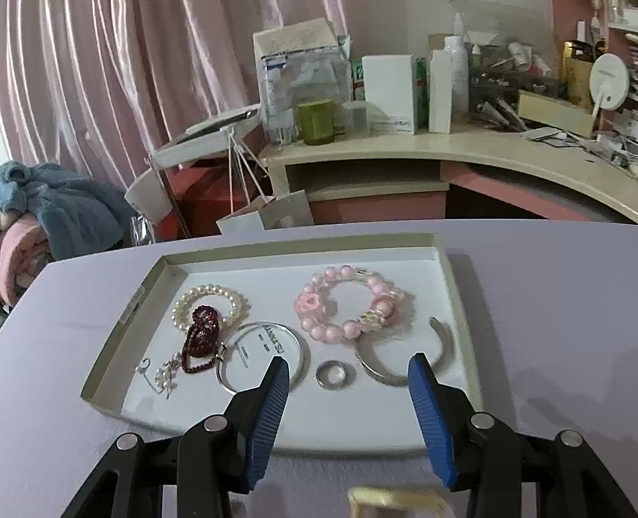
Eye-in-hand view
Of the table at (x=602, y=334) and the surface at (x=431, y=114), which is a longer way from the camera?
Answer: The surface at (x=431, y=114)
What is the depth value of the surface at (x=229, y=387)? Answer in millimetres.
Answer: Roughly 208 mm
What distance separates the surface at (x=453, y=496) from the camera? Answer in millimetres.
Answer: Roughly 122 mm
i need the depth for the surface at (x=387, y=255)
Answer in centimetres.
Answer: Roughly 28.4 cm
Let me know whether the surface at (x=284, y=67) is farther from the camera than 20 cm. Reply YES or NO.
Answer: YES
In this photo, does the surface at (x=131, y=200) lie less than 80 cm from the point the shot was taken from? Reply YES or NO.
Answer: YES
